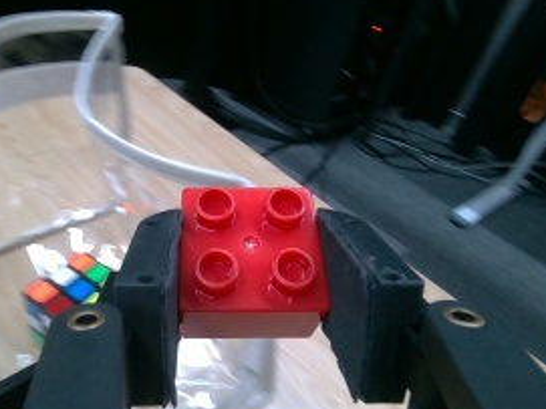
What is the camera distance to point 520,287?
150.1 centimetres

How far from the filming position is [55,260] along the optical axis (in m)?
0.370

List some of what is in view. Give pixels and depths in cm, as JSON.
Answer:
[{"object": "red brick", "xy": [250, 264], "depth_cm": 9.5}]

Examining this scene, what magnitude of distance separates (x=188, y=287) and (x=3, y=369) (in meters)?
0.284

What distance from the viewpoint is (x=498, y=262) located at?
5.150 feet

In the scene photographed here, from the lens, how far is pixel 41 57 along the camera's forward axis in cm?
28.6

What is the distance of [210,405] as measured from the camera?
1.014 ft

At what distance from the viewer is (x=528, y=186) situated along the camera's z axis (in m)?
1.965

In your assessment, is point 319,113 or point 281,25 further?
point 319,113

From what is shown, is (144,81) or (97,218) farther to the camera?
(144,81)

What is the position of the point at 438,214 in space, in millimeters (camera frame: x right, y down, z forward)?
(599, 39, 1711)

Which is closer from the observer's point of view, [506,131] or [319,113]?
[319,113]

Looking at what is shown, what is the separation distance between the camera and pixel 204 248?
3.80 inches

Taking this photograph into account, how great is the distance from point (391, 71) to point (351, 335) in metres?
1.632

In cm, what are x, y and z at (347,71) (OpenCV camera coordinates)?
(28.8, -52.8, 181.1)

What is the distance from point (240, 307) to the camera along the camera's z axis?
89 mm

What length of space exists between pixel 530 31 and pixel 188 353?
1.913 m

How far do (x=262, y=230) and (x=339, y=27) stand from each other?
5.362 ft
